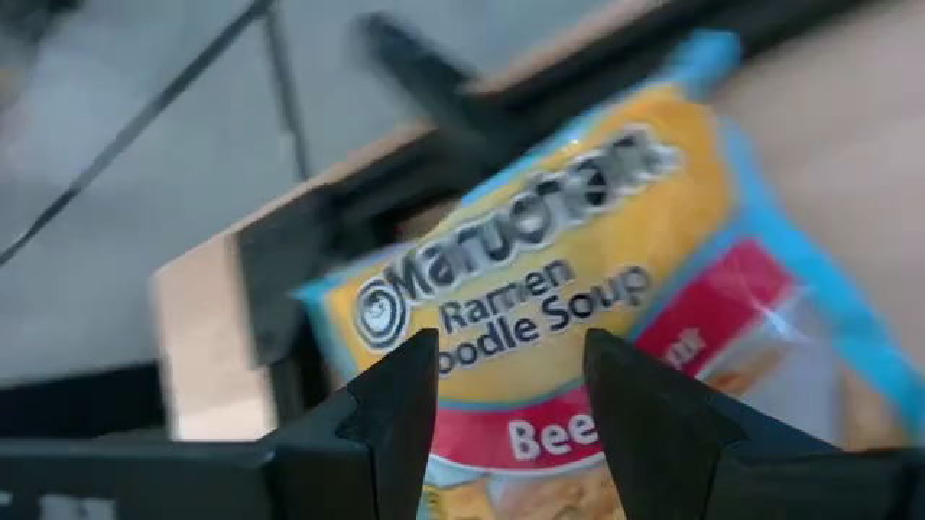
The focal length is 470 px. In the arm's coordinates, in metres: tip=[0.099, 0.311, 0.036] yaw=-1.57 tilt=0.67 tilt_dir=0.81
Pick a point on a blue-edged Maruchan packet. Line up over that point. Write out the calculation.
Blue-edged Maruchan packet: pixel (627, 237)
Spot straight below the gripper: (520, 344)
Offset right in the image ~ 0.026 m
Offset up in the image ~ 0.024 m
Image right, in the arm's axes = (cos(yaw), sin(yaw)) = (cos(-1.57), sin(-1.57)) = (0.001, -1.000)
Image up, in the arm's axes = (-sin(yaw), cos(yaw)) = (1.000, 0.001)
Move = offset right * image right + offset up * image up = 0.026 * (0.001, -1.000) + 0.024 * (1.000, 0.001) = (0.024, -0.026) m
Target = tip + move = (0.099, 0.311) + (0.024, -0.026) = (0.123, 0.285) m
Distance to move = sqrt(0.024**2 + (-0.026)**2) = 0.035 m
Lined up before the move (within 0.02 m)? 0.035 >= 0.02, so no
